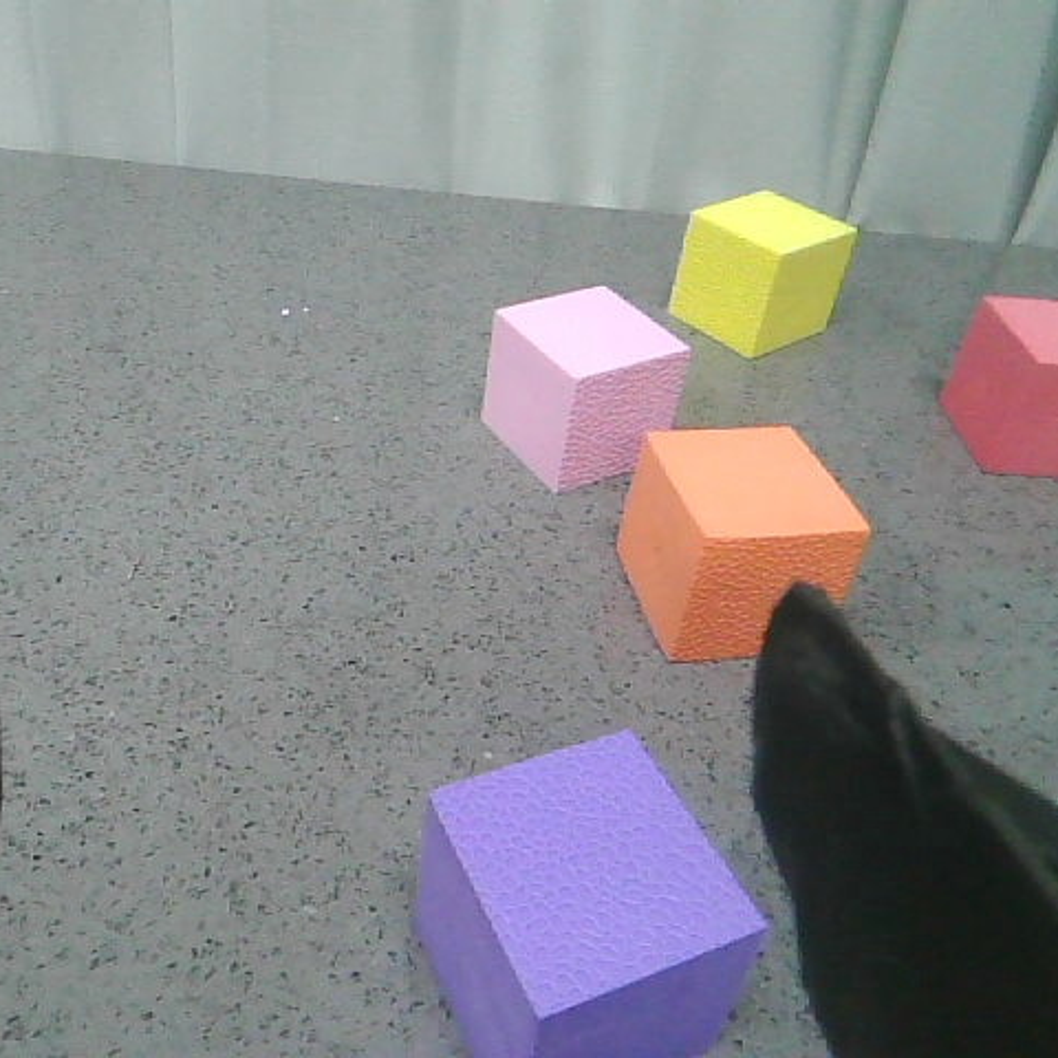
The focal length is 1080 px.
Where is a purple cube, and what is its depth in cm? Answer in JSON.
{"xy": [591, 904], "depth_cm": 24.9}
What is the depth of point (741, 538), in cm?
35.6
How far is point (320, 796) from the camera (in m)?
0.338
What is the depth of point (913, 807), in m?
0.079
